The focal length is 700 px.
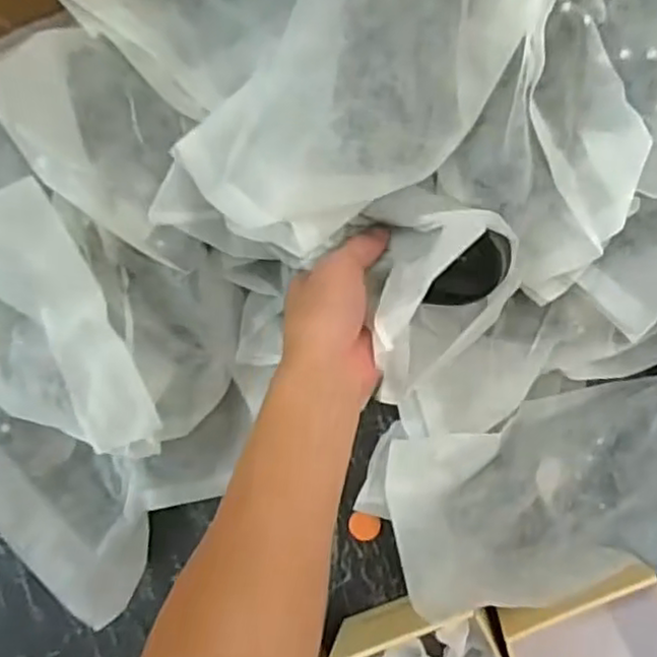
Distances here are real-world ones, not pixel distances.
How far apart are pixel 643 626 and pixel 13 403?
0.526 m

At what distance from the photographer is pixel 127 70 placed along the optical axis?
49.4 cm

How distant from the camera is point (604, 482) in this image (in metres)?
0.503

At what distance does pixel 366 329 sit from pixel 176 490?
246 mm

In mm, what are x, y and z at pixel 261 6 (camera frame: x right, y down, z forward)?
(-40, -206, 483)

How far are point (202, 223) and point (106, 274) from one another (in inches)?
3.04

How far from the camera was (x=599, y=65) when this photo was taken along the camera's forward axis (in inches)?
17.43

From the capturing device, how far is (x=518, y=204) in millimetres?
446

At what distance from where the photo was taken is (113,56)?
19.20 inches

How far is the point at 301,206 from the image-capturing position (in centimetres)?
42.2

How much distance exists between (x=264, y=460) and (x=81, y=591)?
0.256 meters

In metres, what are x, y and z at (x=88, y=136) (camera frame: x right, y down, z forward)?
(-0.157, -0.125, 0.499)

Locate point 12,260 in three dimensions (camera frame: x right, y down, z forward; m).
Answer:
(-0.200, -0.040, 0.476)

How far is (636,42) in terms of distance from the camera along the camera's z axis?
436 millimetres

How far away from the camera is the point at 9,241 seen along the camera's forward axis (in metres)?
0.470

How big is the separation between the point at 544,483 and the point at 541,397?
72 millimetres

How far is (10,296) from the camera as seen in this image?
0.486 m
